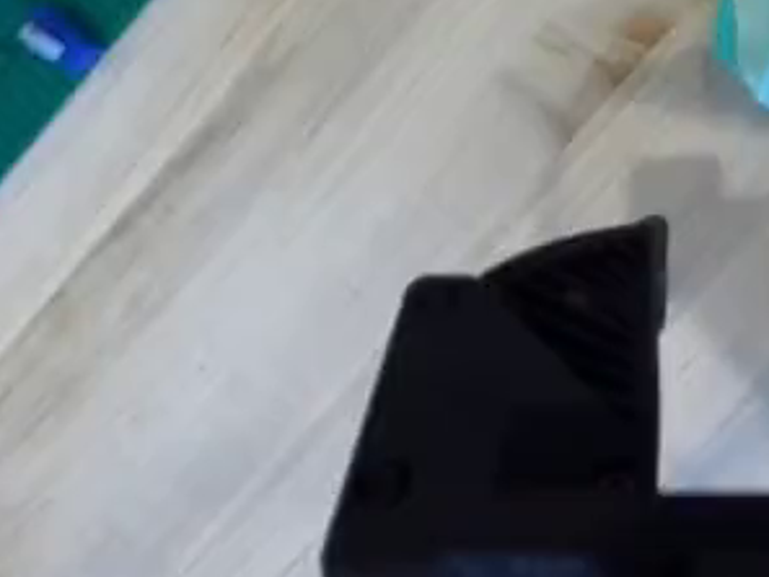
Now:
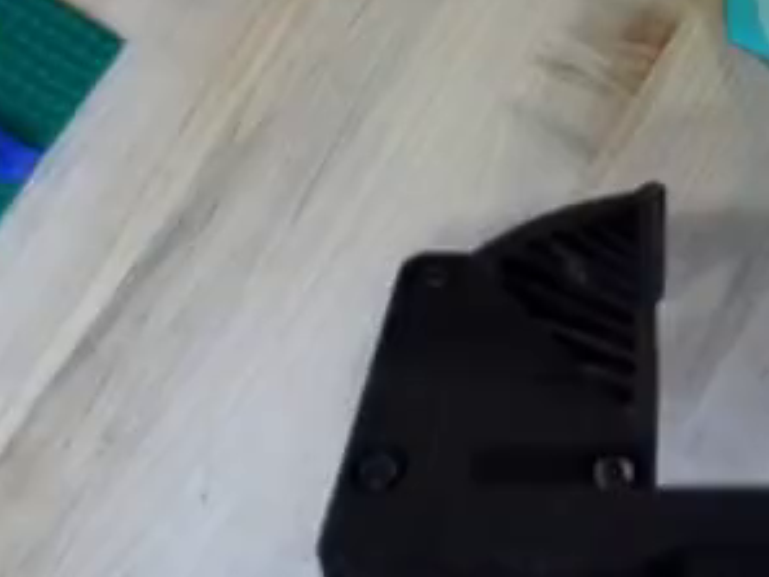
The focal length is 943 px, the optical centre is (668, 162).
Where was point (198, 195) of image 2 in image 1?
[227, 110]
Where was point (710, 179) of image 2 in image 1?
[674, 179]
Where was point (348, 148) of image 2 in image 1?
[358, 91]
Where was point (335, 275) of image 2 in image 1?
[332, 202]
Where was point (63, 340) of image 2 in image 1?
[107, 213]
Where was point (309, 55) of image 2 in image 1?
[336, 0]
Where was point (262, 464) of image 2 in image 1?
[253, 350]
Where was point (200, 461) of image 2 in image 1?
[204, 337]
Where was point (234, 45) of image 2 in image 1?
out of view
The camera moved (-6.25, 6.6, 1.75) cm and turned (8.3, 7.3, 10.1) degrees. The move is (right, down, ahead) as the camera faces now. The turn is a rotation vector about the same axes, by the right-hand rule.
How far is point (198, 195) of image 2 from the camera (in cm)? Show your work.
Same point in image 1: (227, 110)
Lens distortion: small
With the camera's turn undone = (227, 110) rotated by (-8.3, -7.3, -10.1) degrees = (76, 344)
Parallax in y = 344 − 195 = 149 px
Pixels from centre = 344 − 162 = 182 px
Depth = (focal length × move down − pixels from centre × move ahead) ÷ parallax = (943 × 6.6 − 182 × 1.75) ÷ 149 = (6223.8 − 318.5) ÷ 149 = 5905.3 ÷ 149 = 39.6 cm
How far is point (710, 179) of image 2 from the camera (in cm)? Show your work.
Same point in image 1: (674, 179)
Lens distortion: small
With the camera's turn undone = (674, 179) rotated by (-8.3, -7.3, -10.1) degrees = (568, 326)
Parallax in y = 326 − 179 = 147 px
Pixels from centre = 326 − 162 = 164 px
Depth = (focal length × move down − pixels from centre × move ahead) ÷ parallax = (943 × 6.6 − 164 × 1.75) ÷ 147 = (6223.8 − 287) ÷ 147 = 5936.8 ÷ 147 = 40.4 cm
